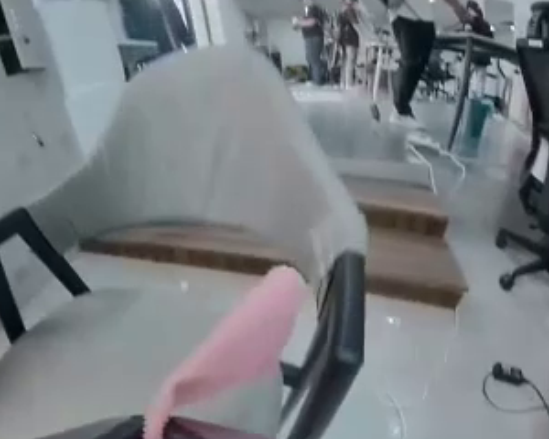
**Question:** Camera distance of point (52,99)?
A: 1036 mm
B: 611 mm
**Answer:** A

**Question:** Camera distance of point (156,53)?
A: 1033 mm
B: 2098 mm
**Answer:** B

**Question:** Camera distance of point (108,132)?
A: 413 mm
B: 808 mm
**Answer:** A

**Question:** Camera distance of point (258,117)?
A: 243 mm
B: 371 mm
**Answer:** B

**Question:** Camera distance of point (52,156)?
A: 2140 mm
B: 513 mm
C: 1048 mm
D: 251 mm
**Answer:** C

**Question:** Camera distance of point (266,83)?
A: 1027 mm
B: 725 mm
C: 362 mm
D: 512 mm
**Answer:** C

